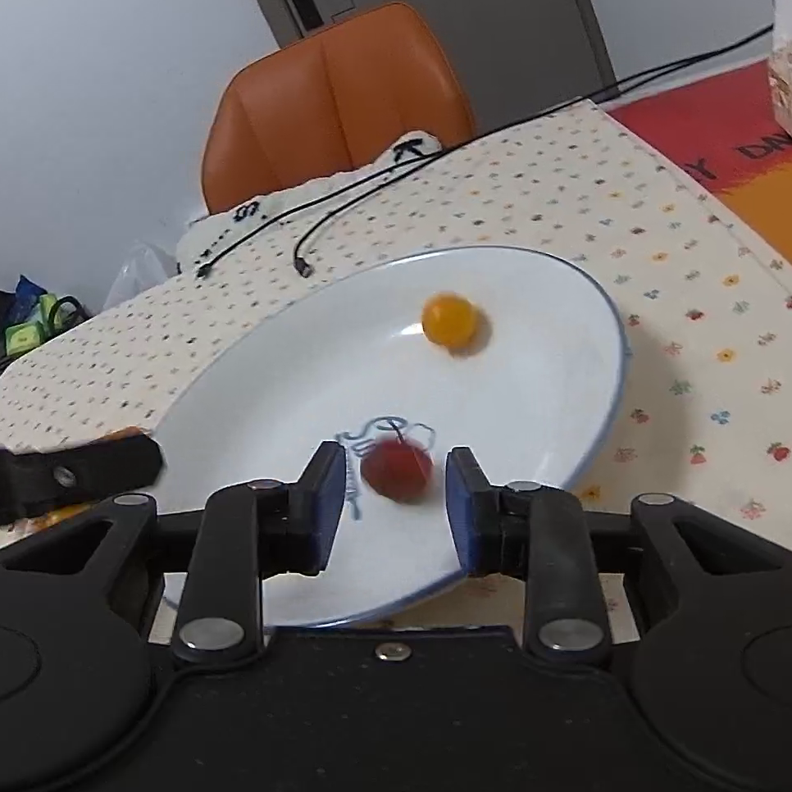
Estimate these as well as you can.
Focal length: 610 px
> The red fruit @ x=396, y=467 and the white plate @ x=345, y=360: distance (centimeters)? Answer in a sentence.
It's about 10 centimeters.
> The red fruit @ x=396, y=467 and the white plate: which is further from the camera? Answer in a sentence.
The white plate is further away.
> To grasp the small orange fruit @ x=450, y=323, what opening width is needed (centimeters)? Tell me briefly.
Close to 3 centimeters.
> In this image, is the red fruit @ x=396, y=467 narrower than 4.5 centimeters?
yep
